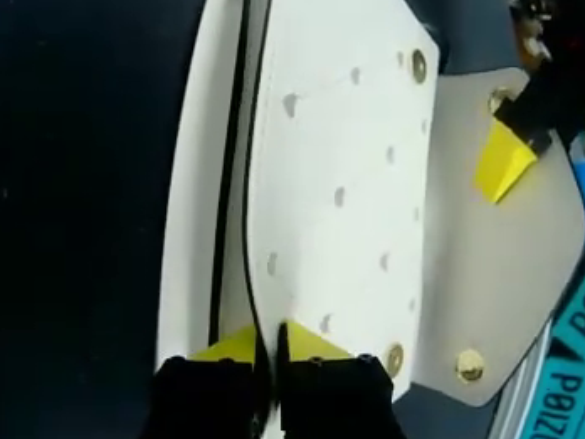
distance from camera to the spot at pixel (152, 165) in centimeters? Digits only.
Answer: 13.0
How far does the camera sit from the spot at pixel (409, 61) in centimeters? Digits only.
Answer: 17.5
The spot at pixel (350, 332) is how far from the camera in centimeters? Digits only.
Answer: 14.3
